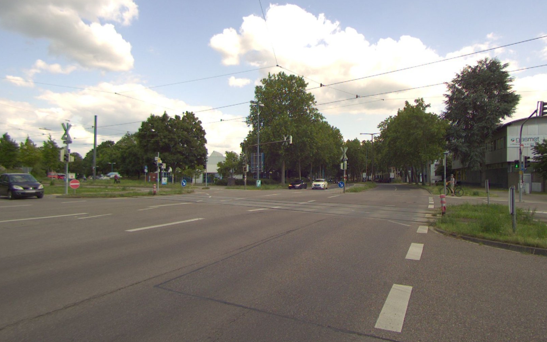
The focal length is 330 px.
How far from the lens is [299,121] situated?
54.3 m

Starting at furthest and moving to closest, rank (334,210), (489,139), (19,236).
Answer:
(489,139) → (334,210) → (19,236)

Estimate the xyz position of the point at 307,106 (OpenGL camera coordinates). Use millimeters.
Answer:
(5668, 10364, -55521)

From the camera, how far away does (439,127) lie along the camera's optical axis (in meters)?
44.7

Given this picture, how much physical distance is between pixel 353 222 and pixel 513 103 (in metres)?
46.4

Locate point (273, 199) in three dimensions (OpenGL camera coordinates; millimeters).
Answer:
(28, -1605, -19481)

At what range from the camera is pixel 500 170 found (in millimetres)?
48249

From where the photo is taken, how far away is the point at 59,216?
35.7 feet

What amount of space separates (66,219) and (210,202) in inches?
275

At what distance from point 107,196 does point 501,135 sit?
4987cm

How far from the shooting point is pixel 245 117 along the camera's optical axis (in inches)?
2306

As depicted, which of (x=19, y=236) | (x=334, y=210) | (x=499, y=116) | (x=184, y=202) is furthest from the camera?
(x=499, y=116)

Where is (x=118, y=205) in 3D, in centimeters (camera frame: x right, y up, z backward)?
(-689, -146, -1496)

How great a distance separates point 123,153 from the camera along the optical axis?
78796 mm

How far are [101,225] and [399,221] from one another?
860cm

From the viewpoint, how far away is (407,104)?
157ft

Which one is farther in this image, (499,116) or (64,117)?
(499,116)

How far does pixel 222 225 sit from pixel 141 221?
8.41 feet

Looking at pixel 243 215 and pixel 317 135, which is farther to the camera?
pixel 317 135

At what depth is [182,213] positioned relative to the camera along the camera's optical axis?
12057mm

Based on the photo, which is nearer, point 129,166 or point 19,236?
point 19,236

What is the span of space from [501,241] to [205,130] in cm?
5974

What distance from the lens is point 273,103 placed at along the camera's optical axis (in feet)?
174
